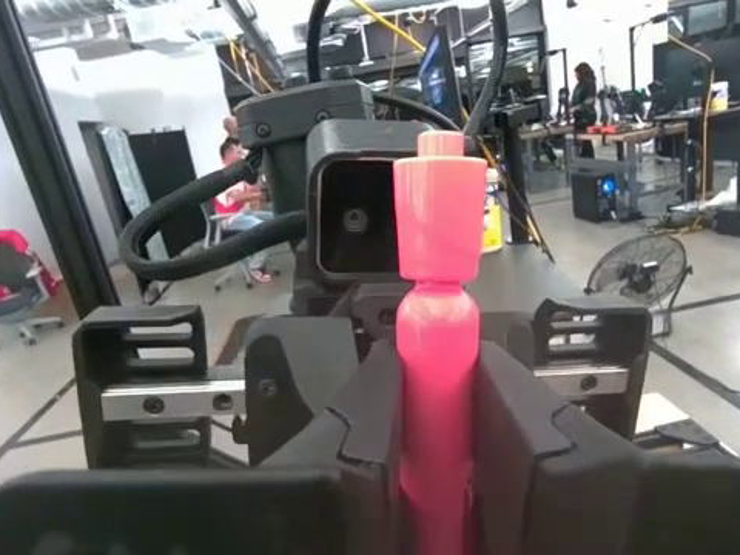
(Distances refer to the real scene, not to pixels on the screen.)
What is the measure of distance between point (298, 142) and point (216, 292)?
5.01 metres

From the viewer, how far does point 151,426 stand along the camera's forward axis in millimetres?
157

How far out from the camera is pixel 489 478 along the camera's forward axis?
79 millimetres

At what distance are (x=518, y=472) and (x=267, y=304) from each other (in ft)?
14.36

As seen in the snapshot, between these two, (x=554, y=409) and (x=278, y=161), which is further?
(x=278, y=161)

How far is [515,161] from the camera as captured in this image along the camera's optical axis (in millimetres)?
1289

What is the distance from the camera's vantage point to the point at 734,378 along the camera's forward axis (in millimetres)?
2240

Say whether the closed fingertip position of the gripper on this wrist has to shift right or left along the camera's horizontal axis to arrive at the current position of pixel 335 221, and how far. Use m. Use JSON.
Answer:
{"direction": "left", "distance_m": 0.024}

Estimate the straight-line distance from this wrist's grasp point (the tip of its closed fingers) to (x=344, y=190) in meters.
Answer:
0.08

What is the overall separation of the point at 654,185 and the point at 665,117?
935 millimetres

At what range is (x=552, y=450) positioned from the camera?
0.06 m

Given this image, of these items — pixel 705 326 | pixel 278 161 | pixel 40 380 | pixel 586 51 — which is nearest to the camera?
pixel 278 161

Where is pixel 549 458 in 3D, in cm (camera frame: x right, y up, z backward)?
(2.2, -2.2, -5.9)

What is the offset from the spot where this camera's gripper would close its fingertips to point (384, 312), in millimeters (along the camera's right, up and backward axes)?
(-8, 8, -55)

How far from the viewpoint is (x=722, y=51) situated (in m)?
4.00

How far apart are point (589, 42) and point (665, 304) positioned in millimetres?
3871

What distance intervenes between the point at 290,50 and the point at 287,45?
5.6cm

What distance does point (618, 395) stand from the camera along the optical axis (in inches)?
6.57

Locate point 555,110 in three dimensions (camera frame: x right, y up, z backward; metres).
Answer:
(2.163, 1.947, -5.742)

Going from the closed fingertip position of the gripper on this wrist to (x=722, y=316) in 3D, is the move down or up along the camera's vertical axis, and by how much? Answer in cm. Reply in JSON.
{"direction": "down", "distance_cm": 20.6}

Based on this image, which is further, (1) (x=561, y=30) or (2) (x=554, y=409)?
(1) (x=561, y=30)

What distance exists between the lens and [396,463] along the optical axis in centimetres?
8.3

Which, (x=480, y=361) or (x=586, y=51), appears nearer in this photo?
(x=480, y=361)

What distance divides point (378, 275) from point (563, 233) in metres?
5.05

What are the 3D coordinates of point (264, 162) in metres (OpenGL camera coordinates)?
(-0.047, 0.051, -0.223)

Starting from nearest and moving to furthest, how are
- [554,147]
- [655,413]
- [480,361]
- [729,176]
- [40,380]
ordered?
[480,361]
[655,413]
[40,380]
[729,176]
[554,147]

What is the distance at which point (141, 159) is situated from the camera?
5.53 meters
